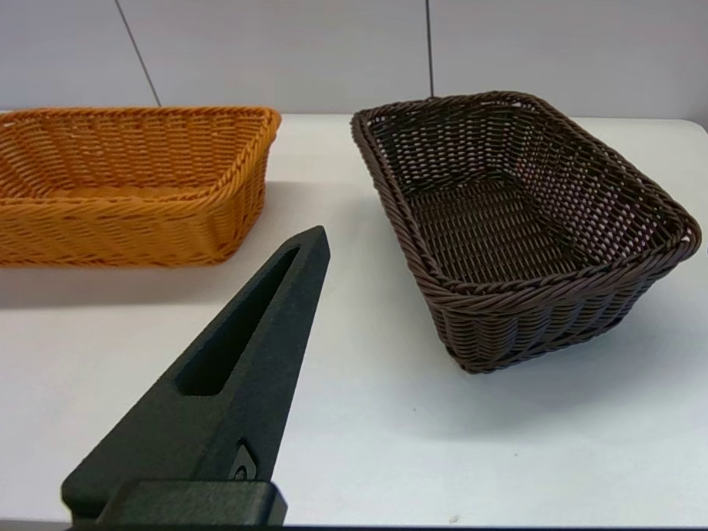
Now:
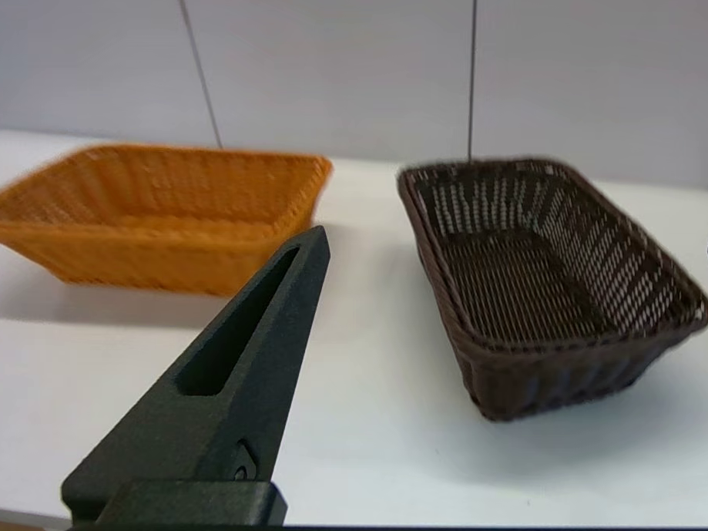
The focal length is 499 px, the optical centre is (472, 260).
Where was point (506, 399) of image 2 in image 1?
[485, 347]
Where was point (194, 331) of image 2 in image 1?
[142, 306]
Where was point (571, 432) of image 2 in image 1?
[556, 377]
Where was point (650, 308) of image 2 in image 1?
[633, 238]
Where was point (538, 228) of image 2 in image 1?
[509, 167]
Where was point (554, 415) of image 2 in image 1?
[537, 360]
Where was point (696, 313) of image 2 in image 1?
[684, 237]
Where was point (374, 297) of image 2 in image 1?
[338, 254]
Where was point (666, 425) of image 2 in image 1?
[656, 361]
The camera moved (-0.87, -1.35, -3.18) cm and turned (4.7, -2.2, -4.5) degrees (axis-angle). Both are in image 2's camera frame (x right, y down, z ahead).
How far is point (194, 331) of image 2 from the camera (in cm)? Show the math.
Same point in image 1: (142, 306)
Lens distortion: small
Corrected for the turn = (142, 306) rotated by (-4.7, 2.2, 4.5) degrees = (162, 321)
Parallax in x = 162 - 194 = -32 px
Pixels from centre = 162 - 472 = -310 px
Depth = (focal length * move right - pixels from centre * move ahead) / parallax = (499 * (-0.87) - (-310) * (-3.18)) / (-32) = (-434.13 - 985.8) / (-32) = -1419.93 / (-32) = 44.4 cm
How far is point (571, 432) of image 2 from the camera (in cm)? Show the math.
Same point in image 1: (556, 377)
Lens distortion: small
Corrected for the turn = (556, 377) rotated by (-4.7, 2.2, 4.5) degrees = (567, 429)
Parallax in x = 567 - 571 = -4 px, too small to triangulate
Depth ~ 35.9 cm
